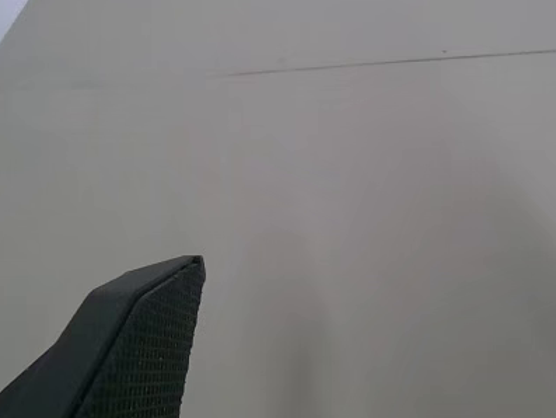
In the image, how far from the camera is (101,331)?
2.72 inches

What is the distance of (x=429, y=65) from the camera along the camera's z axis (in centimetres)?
25.9

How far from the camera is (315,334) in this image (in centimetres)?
16.4

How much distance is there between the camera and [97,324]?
7.1cm

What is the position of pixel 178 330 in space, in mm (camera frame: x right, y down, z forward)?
(-16, 20, 92)

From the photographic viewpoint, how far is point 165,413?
0.08 metres

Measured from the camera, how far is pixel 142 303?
2.99 inches

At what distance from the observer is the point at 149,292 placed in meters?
0.08

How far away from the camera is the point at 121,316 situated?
7.2 cm

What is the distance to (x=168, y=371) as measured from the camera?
0.09m
